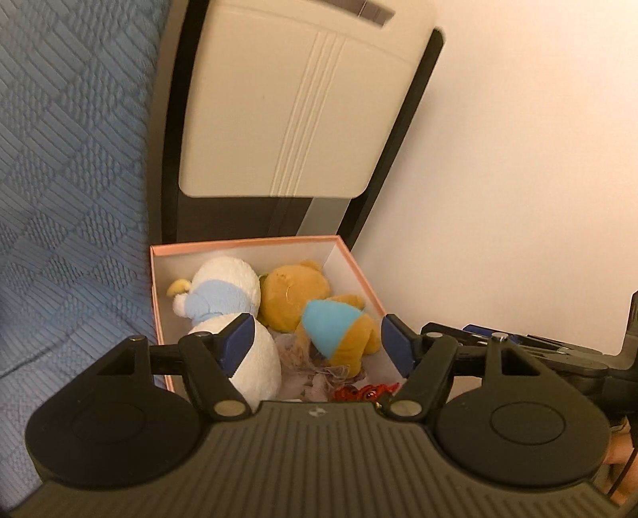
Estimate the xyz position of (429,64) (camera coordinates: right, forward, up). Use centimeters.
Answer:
(19.0, 39.9, 32.1)

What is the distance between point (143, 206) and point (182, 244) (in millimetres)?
84

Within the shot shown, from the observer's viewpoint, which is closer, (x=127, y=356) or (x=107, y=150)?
(x=127, y=356)

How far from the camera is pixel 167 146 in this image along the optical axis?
1.058 ft

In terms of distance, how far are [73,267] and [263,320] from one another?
0.337 meters

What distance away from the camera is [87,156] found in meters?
0.266

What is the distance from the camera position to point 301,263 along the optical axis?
0.518 m

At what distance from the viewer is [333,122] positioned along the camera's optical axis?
15.70 inches

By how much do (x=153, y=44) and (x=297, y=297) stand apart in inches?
15.82

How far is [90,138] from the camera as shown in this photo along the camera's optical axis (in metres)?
0.254

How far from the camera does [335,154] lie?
1.447ft

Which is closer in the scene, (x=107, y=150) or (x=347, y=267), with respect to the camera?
(x=107, y=150)

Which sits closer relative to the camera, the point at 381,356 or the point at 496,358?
the point at 496,358

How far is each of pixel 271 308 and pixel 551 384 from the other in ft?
1.378

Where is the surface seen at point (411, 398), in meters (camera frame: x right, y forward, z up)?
(0.023, 0.065, -0.035)

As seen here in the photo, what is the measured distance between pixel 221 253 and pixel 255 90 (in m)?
0.240

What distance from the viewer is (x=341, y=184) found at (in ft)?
1.616

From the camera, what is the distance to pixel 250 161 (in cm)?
38.6

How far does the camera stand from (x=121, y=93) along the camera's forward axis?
238 mm

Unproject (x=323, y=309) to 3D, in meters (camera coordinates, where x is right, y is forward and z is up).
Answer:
(0.010, 0.411, -0.076)

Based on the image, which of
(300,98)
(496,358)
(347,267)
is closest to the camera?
(496,358)

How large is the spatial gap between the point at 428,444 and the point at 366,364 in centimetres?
41.7

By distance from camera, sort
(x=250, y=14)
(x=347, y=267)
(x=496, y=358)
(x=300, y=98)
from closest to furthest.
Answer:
(x=496, y=358), (x=250, y=14), (x=300, y=98), (x=347, y=267)
